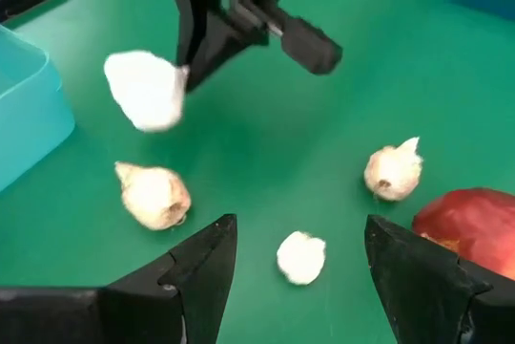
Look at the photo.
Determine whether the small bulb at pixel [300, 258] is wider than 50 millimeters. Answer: no
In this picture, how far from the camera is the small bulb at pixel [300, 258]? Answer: The camera is 20 centimeters from the small bulb at pixel [300, 258].
